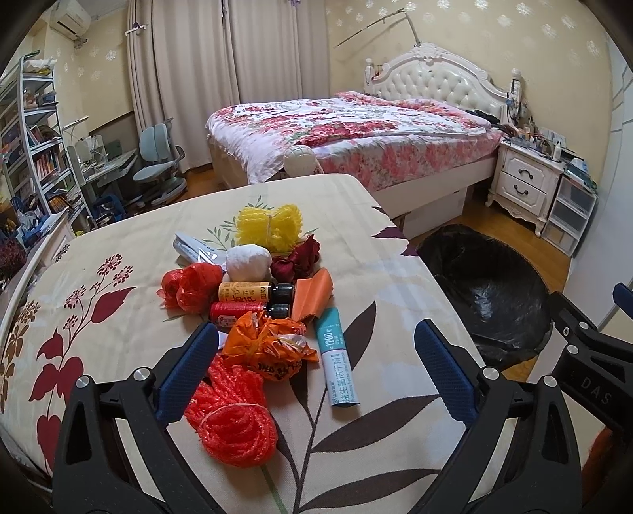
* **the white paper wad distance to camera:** 8 inches
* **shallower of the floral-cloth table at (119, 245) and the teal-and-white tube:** the teal-and-white tube
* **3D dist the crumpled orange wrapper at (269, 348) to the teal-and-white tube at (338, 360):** 2 inches
